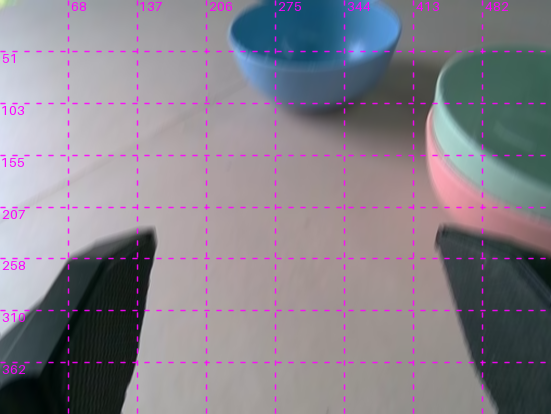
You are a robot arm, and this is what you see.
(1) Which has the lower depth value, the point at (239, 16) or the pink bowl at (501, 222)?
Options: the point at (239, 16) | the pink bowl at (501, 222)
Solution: the pink bowl at (501, 222)
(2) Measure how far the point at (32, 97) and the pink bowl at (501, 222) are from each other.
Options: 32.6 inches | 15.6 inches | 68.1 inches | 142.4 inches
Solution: 15.6 inches
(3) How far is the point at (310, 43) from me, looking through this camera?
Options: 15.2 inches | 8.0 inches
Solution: 15.2 inches
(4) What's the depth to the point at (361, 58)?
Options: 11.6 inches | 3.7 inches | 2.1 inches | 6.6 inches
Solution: 11.6 inches
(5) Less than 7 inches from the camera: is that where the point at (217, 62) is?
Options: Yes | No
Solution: No
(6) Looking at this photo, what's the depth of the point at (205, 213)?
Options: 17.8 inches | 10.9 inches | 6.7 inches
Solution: 10.9 inches
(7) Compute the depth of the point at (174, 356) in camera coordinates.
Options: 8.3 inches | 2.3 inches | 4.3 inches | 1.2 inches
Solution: 8.3 inches
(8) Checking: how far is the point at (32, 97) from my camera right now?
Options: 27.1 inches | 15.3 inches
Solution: 15.3 inches
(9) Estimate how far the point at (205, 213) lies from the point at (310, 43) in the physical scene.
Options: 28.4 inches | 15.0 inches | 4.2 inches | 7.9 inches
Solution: 7.9 inches
